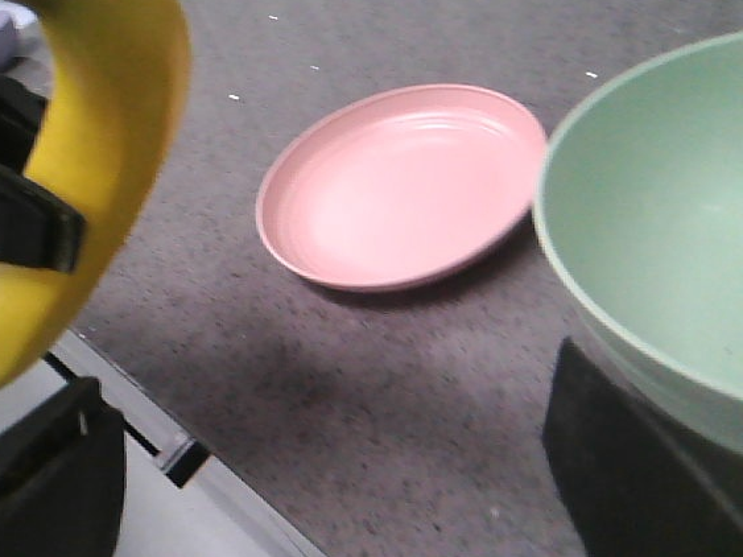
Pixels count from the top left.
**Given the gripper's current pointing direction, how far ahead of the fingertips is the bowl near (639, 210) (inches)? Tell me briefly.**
The bowl near (639, 210) is 8.2 inches ahead.

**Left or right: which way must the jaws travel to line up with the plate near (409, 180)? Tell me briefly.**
The plate near (409, 180)? right.

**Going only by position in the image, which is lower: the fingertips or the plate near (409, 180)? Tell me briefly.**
The fingertips are lower in the image.

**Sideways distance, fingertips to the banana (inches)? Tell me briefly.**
Something like 2.2 inches left.

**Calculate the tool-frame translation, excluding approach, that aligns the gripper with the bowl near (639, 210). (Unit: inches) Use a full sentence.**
It's 6.0 inches right and 1.1 inches down in the gripper's frame.

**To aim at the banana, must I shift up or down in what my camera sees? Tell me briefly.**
Direction: up.

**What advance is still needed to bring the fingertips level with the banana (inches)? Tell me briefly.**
Approx. 3.0 inches.

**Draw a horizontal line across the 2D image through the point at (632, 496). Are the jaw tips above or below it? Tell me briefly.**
In the 2D image, the jaw tips are above the point at (632, 496).

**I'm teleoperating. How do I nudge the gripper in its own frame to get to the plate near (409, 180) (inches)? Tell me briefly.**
Go 2.4 inches right, 2.0 inches down and 13.7 inches forward.

